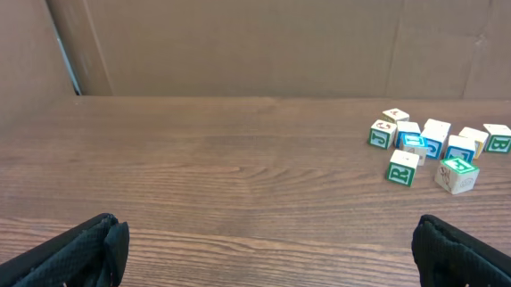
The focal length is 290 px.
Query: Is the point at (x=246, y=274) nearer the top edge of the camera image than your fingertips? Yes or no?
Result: no
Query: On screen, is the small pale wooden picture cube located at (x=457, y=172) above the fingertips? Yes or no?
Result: yes
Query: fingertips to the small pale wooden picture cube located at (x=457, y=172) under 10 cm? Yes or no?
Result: no
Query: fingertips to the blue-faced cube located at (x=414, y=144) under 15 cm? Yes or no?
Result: no
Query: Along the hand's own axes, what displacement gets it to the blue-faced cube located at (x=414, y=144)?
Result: right 20.6 cm, then down 11.7 cm, then forward 26.4 cm
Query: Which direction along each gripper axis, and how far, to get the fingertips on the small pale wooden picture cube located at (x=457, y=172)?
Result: right 22.8 cm, then down 11.9 cm, then forward 20.4 cm
